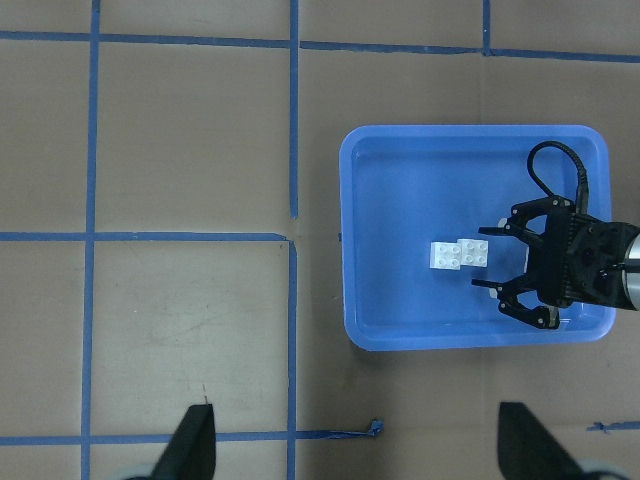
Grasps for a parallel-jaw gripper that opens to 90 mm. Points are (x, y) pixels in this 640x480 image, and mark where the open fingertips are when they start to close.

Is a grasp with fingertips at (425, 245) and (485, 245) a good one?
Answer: No

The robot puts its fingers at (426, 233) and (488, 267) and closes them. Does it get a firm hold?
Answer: No

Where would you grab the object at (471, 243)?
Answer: [[444, 283], [446, 227]]

